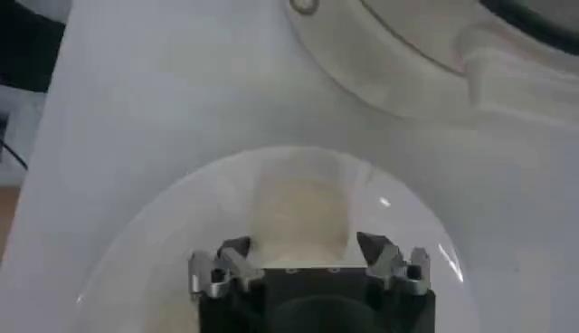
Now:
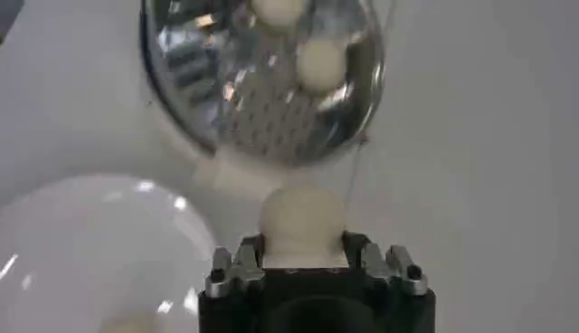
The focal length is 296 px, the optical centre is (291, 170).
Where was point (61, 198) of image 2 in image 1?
[203, 203]
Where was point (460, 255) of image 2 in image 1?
out of view
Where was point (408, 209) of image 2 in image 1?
out of view
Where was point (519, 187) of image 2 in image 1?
out of view
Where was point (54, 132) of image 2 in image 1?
[172, 98]
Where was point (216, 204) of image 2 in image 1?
[429, 181]
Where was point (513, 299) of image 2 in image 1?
out of view
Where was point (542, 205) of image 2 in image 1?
out of view
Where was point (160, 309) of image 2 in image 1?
out of view
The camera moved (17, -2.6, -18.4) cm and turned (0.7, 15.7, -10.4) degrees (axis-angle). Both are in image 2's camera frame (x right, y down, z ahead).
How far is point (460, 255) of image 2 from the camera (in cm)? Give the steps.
Match in image 1: out of view, so can't triangulate
Estimated depth ≈ 80.1 cm
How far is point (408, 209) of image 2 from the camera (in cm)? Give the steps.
Match in image 1: out of view, so can't triangulate
Estimated depth ≈ 71.7 cm
